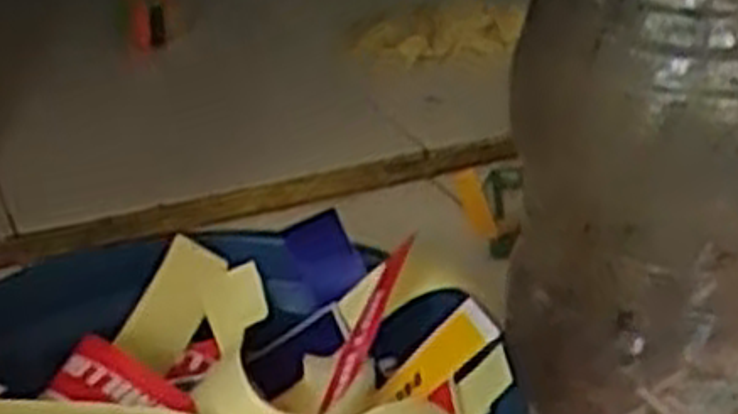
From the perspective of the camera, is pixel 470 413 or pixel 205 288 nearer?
pixel 470 413

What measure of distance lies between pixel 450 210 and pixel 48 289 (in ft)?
1.666

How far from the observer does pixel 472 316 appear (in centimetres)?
74.8

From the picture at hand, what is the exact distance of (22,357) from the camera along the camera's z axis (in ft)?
2.527

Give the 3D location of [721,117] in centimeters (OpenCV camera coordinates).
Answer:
(19.1, -4.8, 66.6)

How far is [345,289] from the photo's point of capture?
0.805 m

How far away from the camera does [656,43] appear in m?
0.685

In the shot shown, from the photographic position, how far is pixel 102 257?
77.3cm

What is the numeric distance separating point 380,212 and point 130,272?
44.0 centimetres

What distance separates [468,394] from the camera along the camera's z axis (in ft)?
2.301

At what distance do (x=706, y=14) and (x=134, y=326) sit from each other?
397 mm

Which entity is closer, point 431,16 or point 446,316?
point 446,316

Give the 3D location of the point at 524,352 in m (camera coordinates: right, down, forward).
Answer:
(0.105, 0.098, 0.839)

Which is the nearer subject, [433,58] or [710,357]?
[710,357]

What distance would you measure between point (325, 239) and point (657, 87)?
9.29 inches

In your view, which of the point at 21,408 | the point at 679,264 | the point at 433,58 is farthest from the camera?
the point at 433,58

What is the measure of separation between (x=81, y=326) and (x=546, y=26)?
33.9 centimetres

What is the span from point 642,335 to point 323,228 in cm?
21.2

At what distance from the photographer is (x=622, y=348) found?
76.1cm

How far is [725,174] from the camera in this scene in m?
0.681

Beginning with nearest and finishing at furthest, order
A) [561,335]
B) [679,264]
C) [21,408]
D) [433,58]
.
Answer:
1. [21,408]
2. [679,264]
3. [561,335]
4. [433,58]

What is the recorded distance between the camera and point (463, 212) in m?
1.166

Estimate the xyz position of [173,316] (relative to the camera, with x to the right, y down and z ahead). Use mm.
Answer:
(-124, 69, 796)
